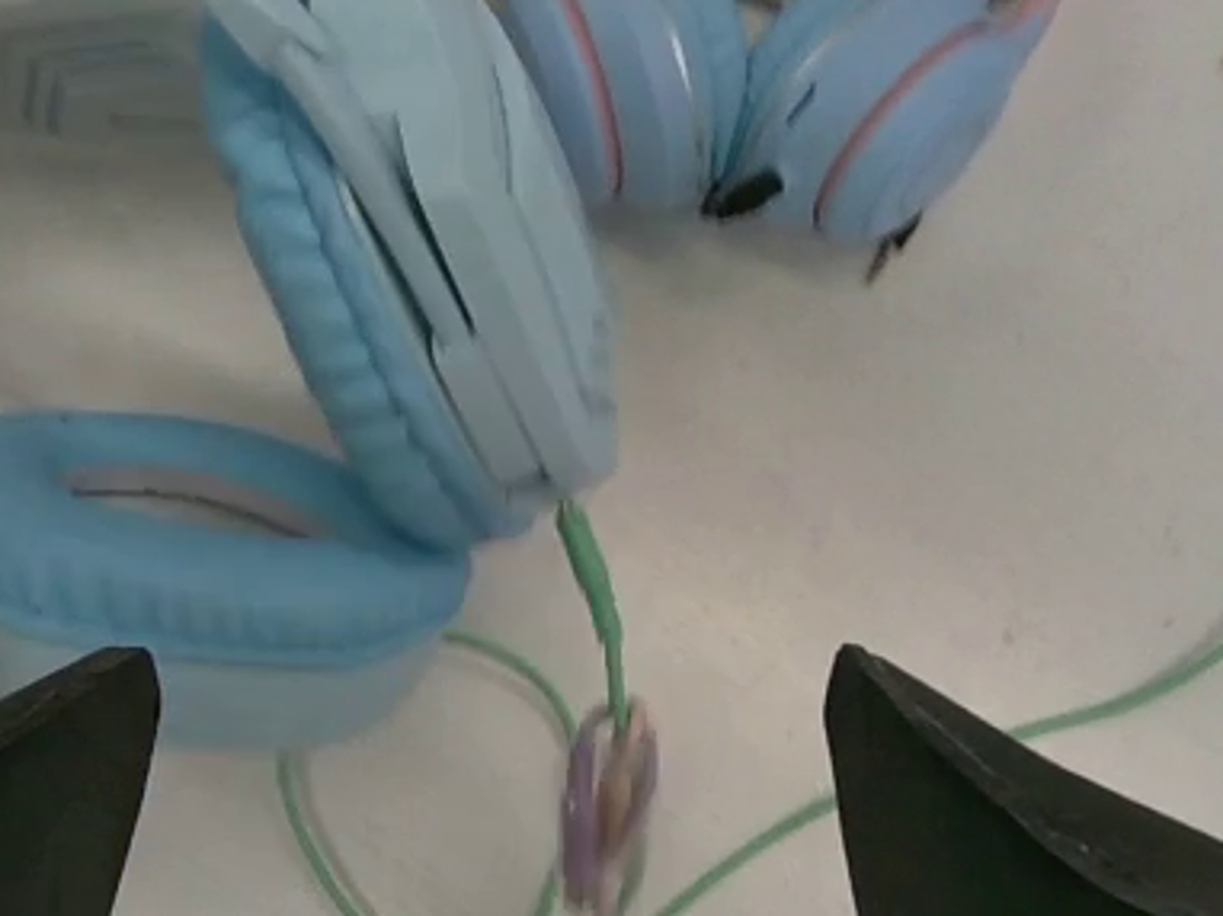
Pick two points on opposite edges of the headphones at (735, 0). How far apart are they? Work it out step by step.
Real size ≈ 15.9 cm
Opposite edges: (510, 0), (1058, 0)
Size in pixels = 1058 - 510 = 548 px
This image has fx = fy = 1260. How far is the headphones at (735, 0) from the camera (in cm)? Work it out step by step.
Depth = focal length × real size / size in pixels = 1260 × 15.9 / 548 = 36.6 cm
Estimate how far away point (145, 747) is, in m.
0.149
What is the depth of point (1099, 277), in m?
0.398
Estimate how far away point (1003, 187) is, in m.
0.404
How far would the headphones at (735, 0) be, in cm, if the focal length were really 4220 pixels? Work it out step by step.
Depth = focal length × real size / size in pixels = 4220 × 15.9 / 548 = 122.4 cm
